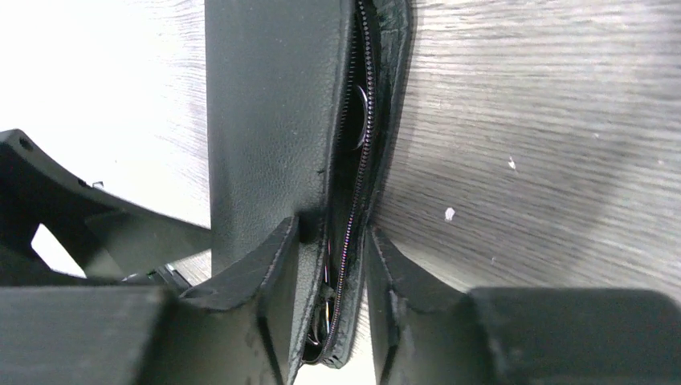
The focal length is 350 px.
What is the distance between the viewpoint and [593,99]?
0.087 meters

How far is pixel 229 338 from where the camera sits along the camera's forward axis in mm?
50

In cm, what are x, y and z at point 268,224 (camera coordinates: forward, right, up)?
(17.3, -3.7, -1.5)

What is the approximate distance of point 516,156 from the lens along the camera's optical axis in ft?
0.342

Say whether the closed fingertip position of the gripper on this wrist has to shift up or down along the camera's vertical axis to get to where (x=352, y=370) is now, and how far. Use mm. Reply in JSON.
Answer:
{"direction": "down", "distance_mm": 86}

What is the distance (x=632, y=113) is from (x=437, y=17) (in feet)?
0.197

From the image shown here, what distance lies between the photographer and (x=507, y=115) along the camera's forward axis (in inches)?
4.05

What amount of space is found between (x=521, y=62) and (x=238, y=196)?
147 mm

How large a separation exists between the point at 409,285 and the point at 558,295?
4.9 cm

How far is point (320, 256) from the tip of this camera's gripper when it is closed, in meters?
0.013

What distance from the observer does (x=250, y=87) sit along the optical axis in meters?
0.165

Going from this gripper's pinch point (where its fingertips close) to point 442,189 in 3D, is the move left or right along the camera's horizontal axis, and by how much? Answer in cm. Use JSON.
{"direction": "right", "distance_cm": 3.9}

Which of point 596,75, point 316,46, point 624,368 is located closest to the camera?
point 624,368

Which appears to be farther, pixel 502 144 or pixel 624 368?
pixel 502 144

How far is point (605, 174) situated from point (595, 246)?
0.82 inches

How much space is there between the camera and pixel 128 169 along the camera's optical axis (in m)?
0.416

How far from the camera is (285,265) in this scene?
3.81 inches

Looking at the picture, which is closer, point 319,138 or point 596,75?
point 596,75

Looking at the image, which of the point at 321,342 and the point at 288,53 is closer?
the point at 288,53

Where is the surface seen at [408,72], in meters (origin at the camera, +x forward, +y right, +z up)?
(0.122, 0.023, 0.043)

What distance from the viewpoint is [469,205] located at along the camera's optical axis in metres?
0.119

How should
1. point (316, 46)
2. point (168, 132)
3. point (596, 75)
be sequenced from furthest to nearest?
1. point (168, 132)
2. point (316, 46)
3. point (596, 75)

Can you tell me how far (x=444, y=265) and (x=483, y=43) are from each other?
3.11 inches

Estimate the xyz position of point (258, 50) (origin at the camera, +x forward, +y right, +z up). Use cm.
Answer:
(15.7, -3.8, 6.5)

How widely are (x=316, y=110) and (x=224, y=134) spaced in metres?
0.078

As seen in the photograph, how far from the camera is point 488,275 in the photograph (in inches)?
4.81

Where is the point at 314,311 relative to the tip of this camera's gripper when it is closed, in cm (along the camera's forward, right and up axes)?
(1.2, -1.0, -3.8)
